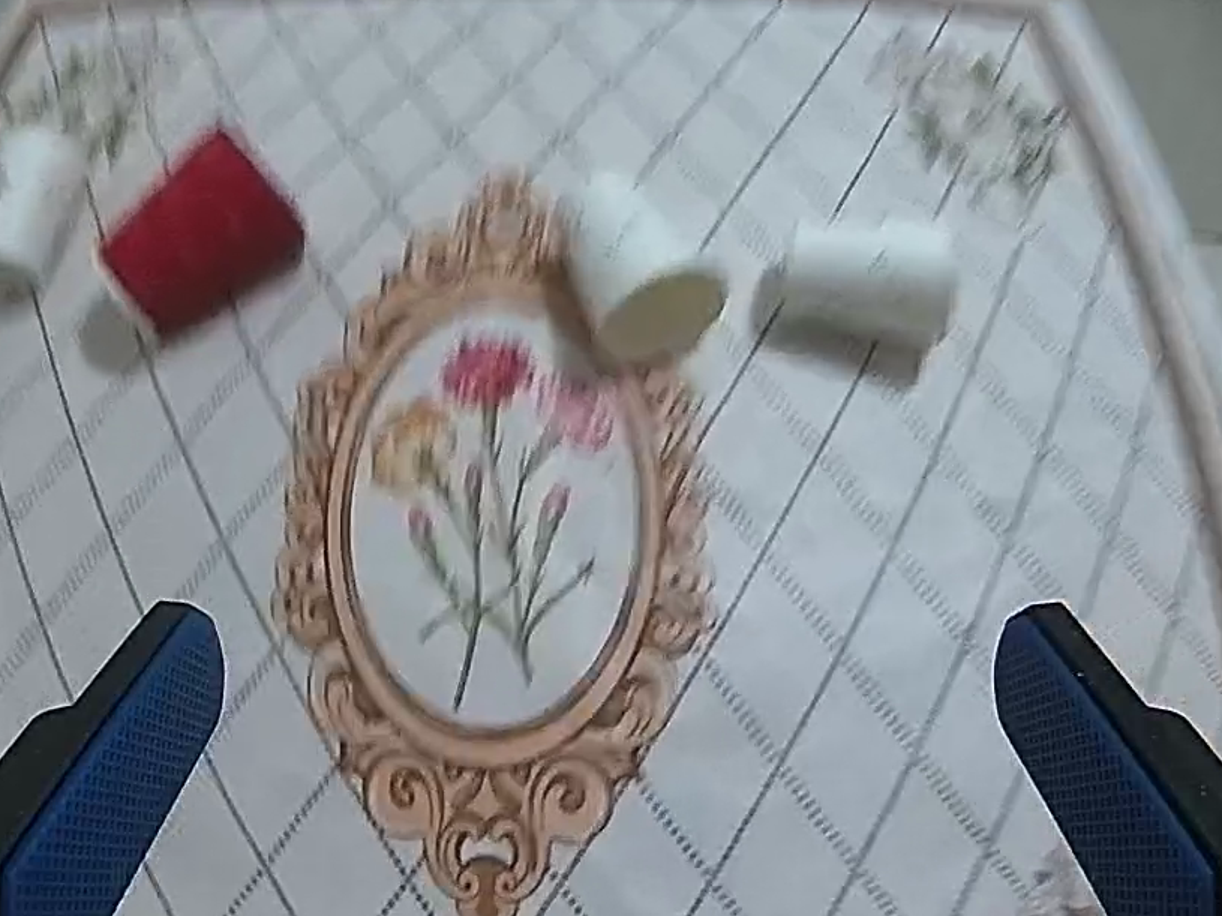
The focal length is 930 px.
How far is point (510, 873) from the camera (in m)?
0.368
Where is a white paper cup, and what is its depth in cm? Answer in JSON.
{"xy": [645, 291], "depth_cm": 45.0}
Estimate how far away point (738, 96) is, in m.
0.610
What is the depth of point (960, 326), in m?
0.526
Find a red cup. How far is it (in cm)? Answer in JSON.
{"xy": [212, 230], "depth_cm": 46.0}
